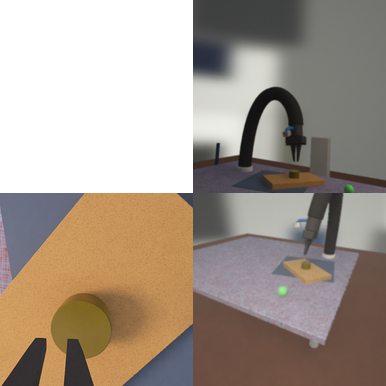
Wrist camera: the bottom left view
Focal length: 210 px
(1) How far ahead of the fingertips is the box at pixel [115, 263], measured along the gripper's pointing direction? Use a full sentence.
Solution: In the gripper's forward direction, the gap from the tips to the box at pixel [115, 263] measures 3.0 in.
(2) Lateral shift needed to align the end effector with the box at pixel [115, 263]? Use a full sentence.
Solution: For the fingers to line up with the box at pixel [115, 263], the hand should shift 1.8 in to the right.
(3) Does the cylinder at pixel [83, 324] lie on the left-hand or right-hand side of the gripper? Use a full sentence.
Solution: Measured against the claw, the cylinder at pixel [83, 324] lies right.
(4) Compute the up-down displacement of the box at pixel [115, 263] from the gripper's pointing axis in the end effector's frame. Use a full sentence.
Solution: Seen from the wrist camera, the box at pixel [115, 263] sits off the gripper axis vertically, at 1.3 in up.
